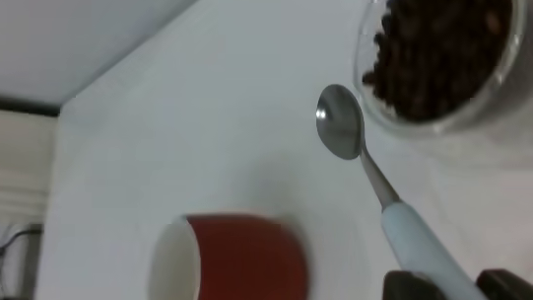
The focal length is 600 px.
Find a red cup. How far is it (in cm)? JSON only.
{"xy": [228, 288], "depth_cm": 36.9}
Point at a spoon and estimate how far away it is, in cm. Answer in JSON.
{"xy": [346, 140], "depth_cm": 20.5}
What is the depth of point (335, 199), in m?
0.399
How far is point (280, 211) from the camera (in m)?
0.447
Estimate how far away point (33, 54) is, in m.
0.810
